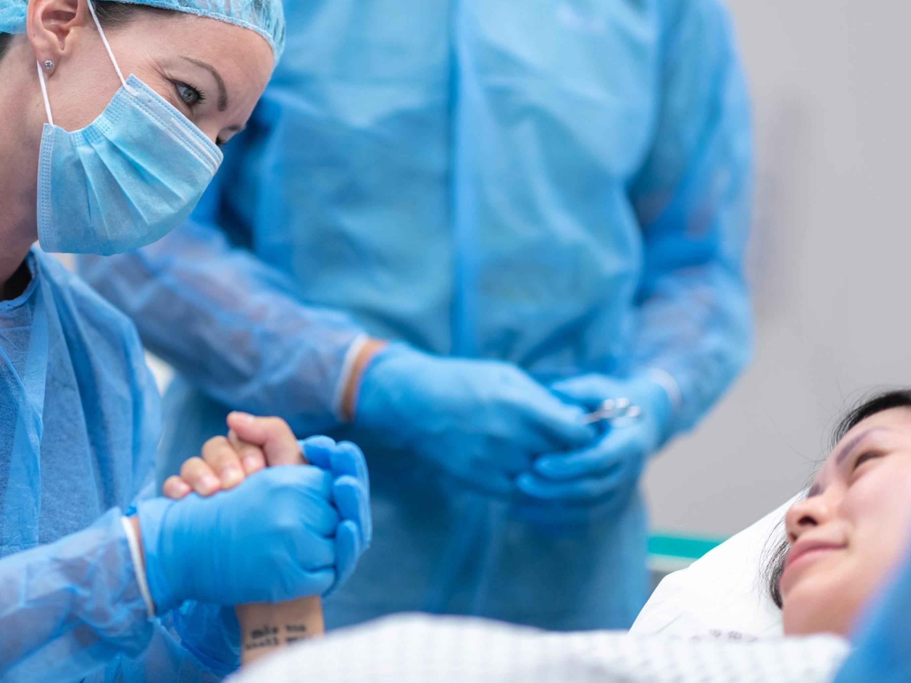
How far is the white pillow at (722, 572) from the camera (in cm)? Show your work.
Edge pixels: (630, 632), (804, 490)
Physical span ~ 16.5 cm
Span in the image = sqrt((804 - 630)**2 + (632 - 490)**2) = 225 px
Focal length ~ 3070 px
Distance from the camera = focal length * physical span / span in the image = 3070 * 16.5 / 225 = 225.1 cm
